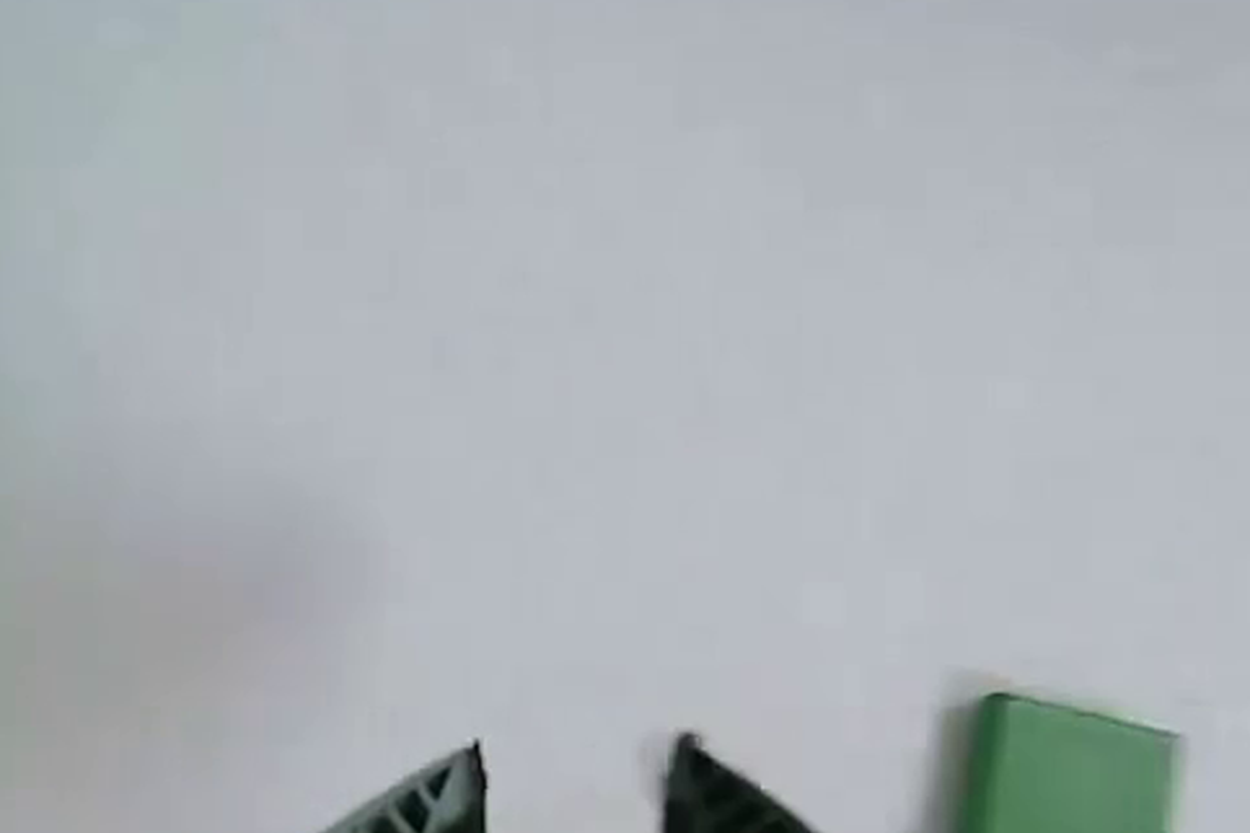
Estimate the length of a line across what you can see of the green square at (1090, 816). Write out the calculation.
Physical size ≈ 3.5 cm
Opposite edges: (965, 798), (1165, 827)
Size in the image = √((1165 - 965)² + (827 - 798)²) = 202 px
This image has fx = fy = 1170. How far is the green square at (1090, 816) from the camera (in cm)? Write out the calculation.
Depth = focal length · physical size / size in the image = 1170 · 3.5 / 202 = 20.3 cm
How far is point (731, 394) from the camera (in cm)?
22.3
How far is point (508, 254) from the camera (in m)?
0.224
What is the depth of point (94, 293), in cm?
21.1
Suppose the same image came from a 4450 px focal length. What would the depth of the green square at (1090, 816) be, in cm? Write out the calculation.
Depth = focal length · physical size / size in the image = 4450 · 3.5 / 202 = 77.1 cm
